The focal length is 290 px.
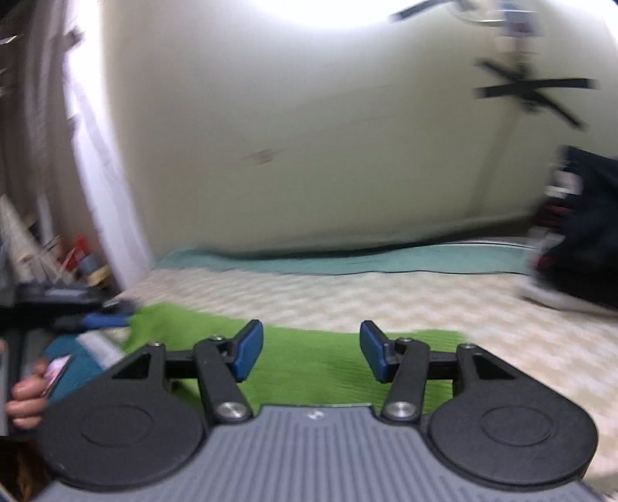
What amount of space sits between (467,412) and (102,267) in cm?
97.6

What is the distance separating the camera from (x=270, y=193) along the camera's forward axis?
0.563 meters

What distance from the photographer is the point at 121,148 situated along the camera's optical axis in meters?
0.686

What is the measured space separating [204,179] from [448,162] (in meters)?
0.519

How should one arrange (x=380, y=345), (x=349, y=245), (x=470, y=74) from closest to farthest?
(x=380, y=345) → (x=470, y=74) → (x=349, y=245)

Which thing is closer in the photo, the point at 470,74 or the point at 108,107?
the point at 470,74

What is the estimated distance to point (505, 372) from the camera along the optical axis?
6.9 cm

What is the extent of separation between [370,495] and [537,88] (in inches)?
20.48

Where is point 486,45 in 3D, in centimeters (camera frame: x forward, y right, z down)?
(29.8, 25.5, -32.8)

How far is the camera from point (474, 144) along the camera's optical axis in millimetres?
373

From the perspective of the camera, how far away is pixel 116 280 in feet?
2.432

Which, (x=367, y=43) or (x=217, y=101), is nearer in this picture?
(x=367, y=43)

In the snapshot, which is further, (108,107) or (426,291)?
(108,107)

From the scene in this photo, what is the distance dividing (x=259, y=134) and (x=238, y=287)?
0.293 m

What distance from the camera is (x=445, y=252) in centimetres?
41.1

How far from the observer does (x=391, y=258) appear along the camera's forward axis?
0.443 metres

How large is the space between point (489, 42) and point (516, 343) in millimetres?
427

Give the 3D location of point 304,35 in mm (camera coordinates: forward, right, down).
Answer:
(375, -27, -371)

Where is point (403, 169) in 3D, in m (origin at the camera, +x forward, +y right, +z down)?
(0.421, 0.128, -0.139)

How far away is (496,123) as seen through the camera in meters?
0.348

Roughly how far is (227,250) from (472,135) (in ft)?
1.897

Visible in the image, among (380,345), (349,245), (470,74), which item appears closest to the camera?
(380,345)

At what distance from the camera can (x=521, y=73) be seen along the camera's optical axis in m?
0.296
